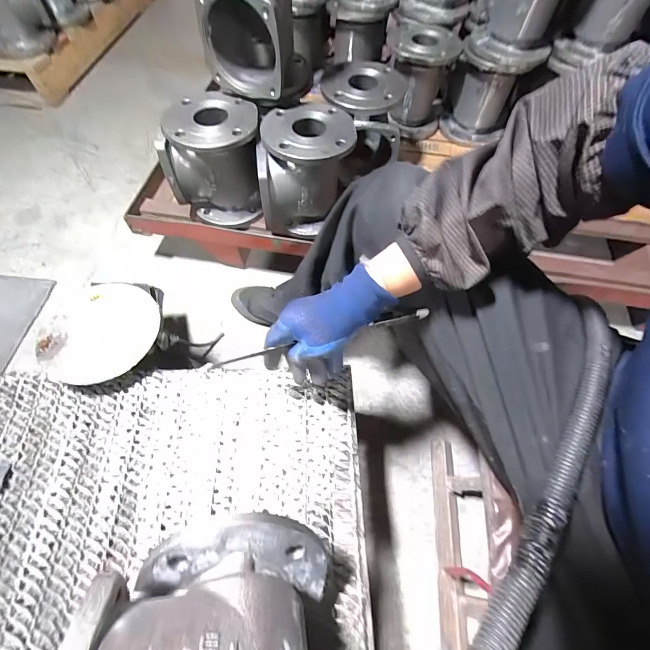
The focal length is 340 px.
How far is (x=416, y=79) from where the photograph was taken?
2.824 feet

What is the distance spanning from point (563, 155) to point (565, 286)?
0.55m

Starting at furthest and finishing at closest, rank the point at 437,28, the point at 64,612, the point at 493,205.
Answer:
the point at 437,28 → the point at 64,612 → the point at 493,205

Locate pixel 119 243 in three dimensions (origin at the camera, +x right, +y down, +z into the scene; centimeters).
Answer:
(-54.1, -21.5, 90.5)

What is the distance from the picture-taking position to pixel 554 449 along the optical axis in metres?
0.29

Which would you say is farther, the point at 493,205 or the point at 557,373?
the point at 557,373

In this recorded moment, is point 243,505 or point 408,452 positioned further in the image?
point 408,452

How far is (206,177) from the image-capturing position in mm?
699

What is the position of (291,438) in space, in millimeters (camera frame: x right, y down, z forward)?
(-47, 159, 479)

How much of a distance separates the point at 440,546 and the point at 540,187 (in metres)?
0.56

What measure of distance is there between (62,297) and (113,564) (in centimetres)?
64.6

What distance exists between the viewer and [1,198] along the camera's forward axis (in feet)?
3.20

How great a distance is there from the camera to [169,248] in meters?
0.89

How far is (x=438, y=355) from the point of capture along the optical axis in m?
0.40

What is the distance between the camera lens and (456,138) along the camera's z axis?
980 millimetres

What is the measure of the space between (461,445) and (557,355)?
38.8 cm

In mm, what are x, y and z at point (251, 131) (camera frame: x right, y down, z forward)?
(-134, -356, 631)

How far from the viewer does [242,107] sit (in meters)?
0.68

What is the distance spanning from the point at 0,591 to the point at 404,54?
1.19m

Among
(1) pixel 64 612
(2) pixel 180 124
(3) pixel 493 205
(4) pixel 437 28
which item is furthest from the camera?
(4) pixel 437 28

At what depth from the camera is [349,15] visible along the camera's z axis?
90.2cm

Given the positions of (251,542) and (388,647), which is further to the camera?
(388,647)

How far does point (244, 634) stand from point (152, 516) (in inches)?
9.49
